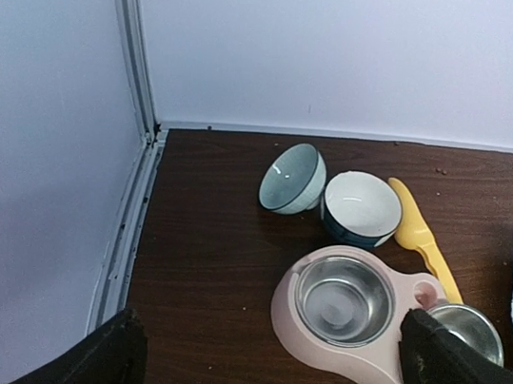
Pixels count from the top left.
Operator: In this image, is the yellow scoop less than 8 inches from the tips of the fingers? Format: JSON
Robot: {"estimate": false}
